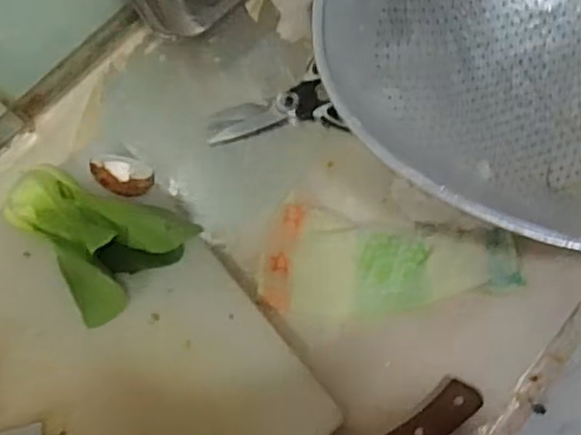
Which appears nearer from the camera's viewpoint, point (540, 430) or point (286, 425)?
point (286, 425)

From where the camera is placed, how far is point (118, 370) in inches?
22.21

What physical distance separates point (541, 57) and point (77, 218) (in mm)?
419

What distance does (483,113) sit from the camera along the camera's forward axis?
53.6 cm

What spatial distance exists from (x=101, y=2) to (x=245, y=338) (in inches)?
14.06

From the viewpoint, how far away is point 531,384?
52.9 cm

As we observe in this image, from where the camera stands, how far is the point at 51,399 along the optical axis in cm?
56.8

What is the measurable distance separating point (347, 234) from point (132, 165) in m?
0.195

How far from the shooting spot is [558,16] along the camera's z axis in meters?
0.559

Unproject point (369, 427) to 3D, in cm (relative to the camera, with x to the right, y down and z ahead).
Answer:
(6.6, 17.3, 53.7)

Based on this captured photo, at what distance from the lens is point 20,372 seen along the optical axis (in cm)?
58.3

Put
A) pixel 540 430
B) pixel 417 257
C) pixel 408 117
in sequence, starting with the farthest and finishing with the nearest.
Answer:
pixel 540 430
pixel 417 257
pixel 408 117

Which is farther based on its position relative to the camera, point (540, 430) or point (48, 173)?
point (540, 430)

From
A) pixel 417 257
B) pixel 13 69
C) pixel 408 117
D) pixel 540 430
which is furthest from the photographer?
pixel 540 430

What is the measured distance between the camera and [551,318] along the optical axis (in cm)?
54.7

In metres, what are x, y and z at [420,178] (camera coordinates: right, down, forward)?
(0.090, -0.027, 0.445)

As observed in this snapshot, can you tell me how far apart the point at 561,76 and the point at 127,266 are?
0.406 metres

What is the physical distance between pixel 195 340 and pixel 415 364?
0.598 feet

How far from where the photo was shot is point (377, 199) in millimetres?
607

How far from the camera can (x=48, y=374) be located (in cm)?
57.6

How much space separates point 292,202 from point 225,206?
0.222ft

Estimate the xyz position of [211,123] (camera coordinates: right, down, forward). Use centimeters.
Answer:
(-7.4, -9.2, 66.5)
